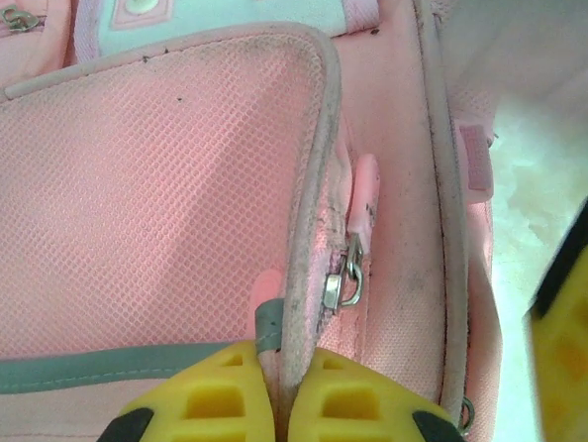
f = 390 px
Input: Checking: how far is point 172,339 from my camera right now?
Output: 111 millimeters.
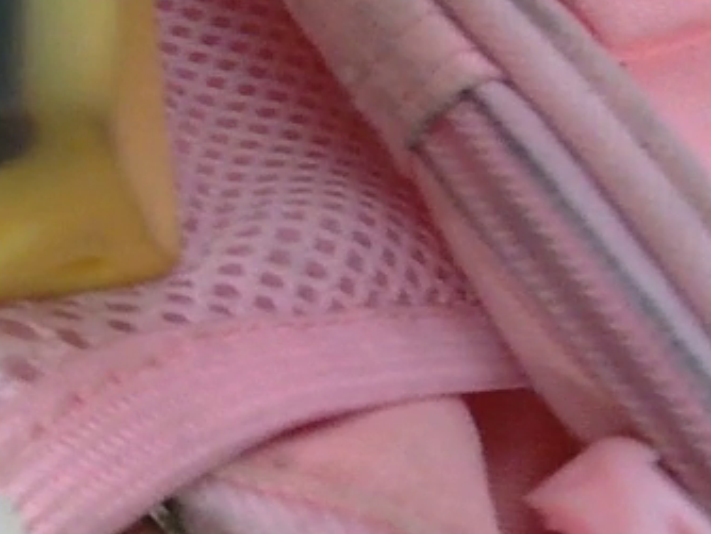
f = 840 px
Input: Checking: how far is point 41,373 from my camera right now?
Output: 64 millimeters.
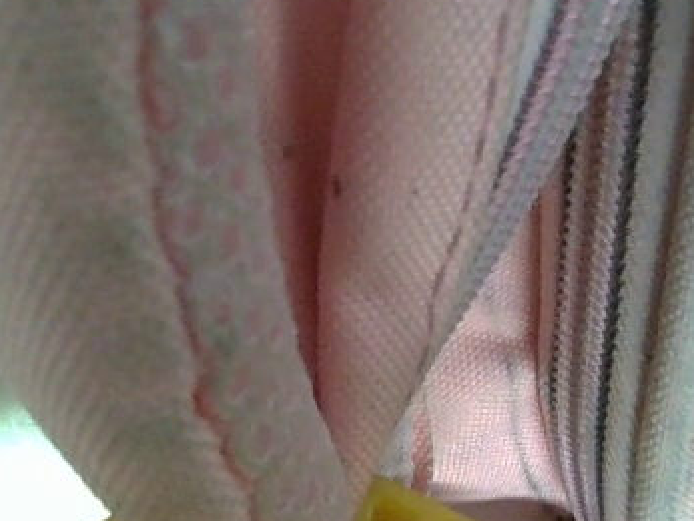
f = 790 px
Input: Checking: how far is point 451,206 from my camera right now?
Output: 68 millimeters.
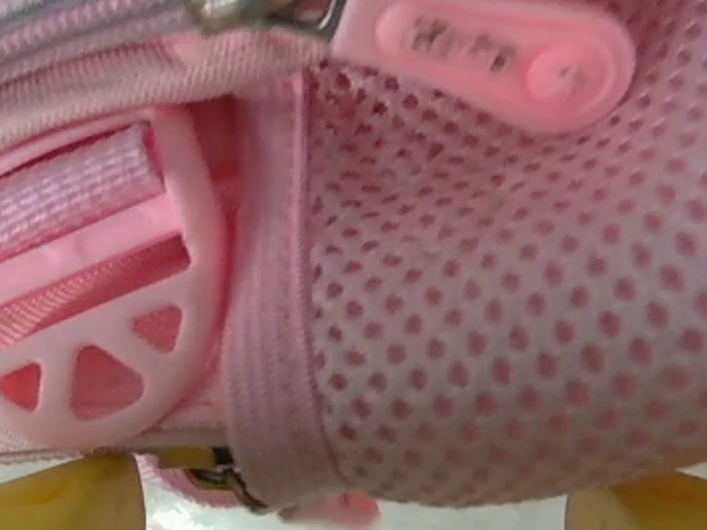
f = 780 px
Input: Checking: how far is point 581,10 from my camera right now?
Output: 69 millimeters.
